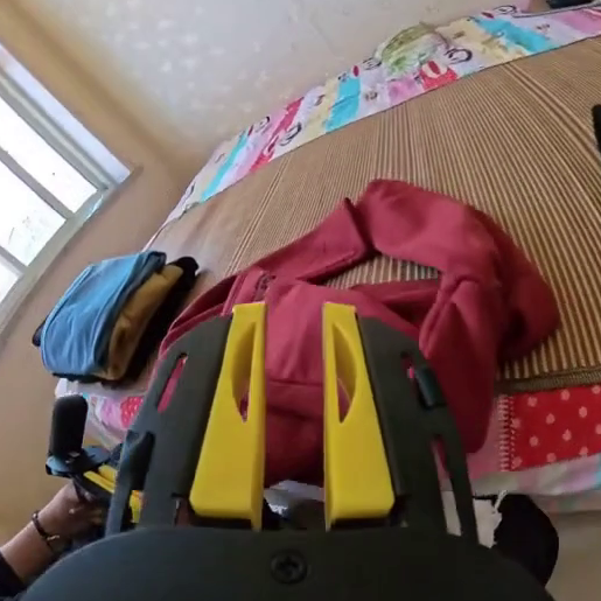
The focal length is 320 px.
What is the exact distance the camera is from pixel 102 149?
2.433 metres

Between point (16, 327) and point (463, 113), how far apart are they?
277.8cm

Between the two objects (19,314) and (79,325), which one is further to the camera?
(19,314)

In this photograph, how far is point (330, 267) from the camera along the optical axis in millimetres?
661

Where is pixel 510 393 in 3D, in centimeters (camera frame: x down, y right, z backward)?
(10.4, 24.4, -32.3)

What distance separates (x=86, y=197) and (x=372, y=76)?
8.406 ft

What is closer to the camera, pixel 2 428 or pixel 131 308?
pixel 131 308

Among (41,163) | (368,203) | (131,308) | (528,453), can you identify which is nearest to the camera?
(528,453)

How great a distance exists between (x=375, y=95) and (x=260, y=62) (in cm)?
120.8

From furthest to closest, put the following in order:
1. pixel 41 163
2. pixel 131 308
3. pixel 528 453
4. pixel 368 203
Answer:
pixel 41 163 → pixel 131 308 → pixel 368 203 → pixel 528 453

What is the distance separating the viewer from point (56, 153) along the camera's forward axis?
2318 millimetres

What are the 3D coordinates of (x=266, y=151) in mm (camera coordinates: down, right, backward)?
(-818, -179, -1679)

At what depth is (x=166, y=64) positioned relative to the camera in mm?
2123

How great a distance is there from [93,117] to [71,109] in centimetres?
22.6

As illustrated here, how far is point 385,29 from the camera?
65.90 inches

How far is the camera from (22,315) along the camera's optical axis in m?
1.832

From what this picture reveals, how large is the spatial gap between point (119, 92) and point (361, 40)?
213.1 centimetres

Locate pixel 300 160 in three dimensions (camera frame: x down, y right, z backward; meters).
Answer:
(-0.567, 0.003, -1.256)

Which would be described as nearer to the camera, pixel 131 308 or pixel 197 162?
pixel 131 308

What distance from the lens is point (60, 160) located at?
92.43 inches

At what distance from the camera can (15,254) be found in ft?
6.481

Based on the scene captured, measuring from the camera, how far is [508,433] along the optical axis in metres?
0.302

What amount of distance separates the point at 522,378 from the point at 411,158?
671mm
